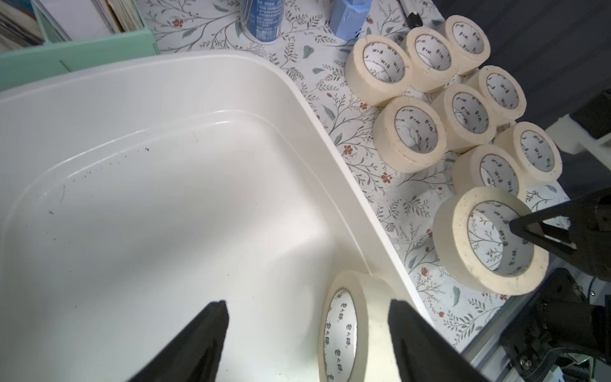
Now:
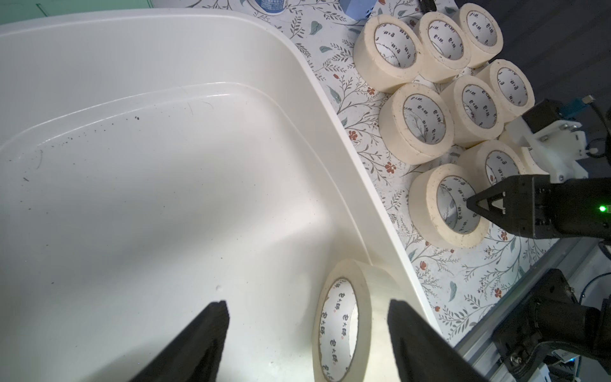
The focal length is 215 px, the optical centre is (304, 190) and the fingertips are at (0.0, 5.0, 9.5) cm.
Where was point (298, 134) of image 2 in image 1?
[295, 153]
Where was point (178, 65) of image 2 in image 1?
[182, 100]
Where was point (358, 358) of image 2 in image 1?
[358, 365]
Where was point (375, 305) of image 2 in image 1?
[371, 313]
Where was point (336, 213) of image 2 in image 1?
[335, 226]
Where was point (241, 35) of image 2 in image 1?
[236, 70]
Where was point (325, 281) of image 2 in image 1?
[328, 293]
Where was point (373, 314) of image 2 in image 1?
[370, 322]
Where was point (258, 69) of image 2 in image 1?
[254, 96]
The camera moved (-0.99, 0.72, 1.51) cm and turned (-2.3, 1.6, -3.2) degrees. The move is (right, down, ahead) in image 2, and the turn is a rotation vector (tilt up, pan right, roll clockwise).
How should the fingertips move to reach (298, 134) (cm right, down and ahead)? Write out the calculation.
Same point in image 1: (295, 153)
Lens distortion: small
Without the rotation = (295, 153) rotated by (2.3, -1.6, 3.2) degrees = (291, 143)
Shift in y = 143 - 134 = 9 px, too small to triangulate
Depth ≈ 27.4 cm
Right of the camera ≈ -0.8 cm
Down from the camera ≈ -6.7 cm
Offset = (right, down, depth) - fingertips = (-0.8, -6.7, 27.4) - (0.0, 5.0, 9.5) = (-0.8, -11.7, 17.9) cm
Between the fingers? no
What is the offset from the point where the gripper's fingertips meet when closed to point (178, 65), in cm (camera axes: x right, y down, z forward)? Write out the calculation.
Same point in image 1: (182, 100)
Lens distortion: small, but non-square pixels can throw off triangulation
Depth ≈ 22.8 cm
Right of the camera ≈ -13.5 cm
Down from the camera ≈ -12.5 cm
Offset = (right, down, depth) - fingertips = (-13.5, -12.5, 22.8) - (0.0, 5.0, 9.5) = (-13.5, -17.5, 13.3) cm
Between the fingers? no
